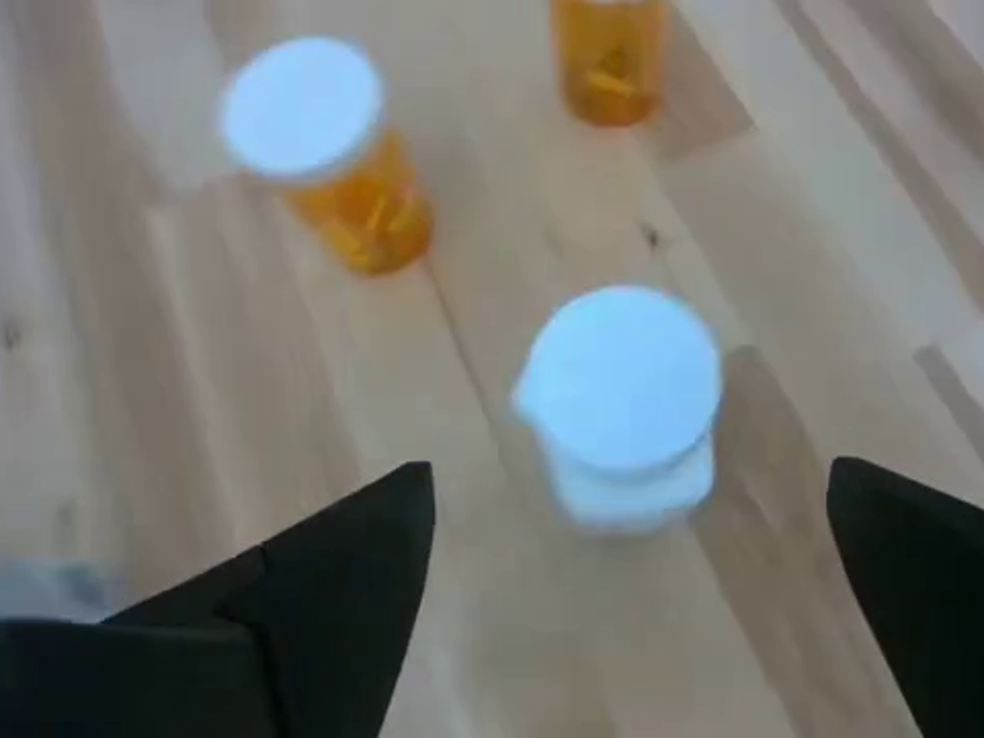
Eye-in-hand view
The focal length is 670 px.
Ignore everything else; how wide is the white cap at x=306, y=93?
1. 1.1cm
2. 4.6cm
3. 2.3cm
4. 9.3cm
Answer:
2
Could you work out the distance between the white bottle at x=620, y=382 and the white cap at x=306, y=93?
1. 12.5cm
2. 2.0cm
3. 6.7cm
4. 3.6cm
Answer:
1
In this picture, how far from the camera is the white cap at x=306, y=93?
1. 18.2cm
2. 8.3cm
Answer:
1
